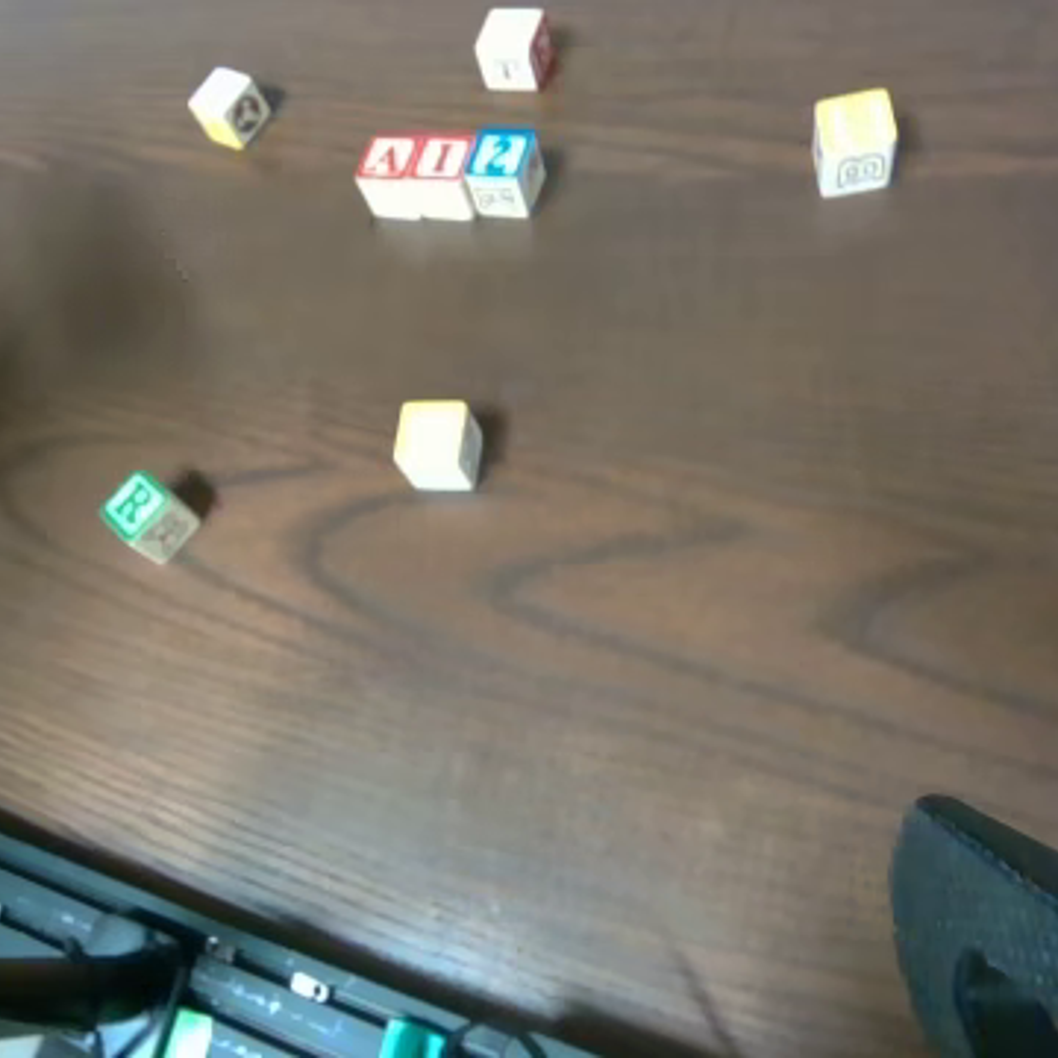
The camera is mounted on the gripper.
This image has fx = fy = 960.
Edge to edge, how wide is the block at (856, 136)?
Answer: Roughly 0.032m.
Camera distance of the block at (856, 136)?
Answer: The block at (856, 136) sits about 0.413m away.
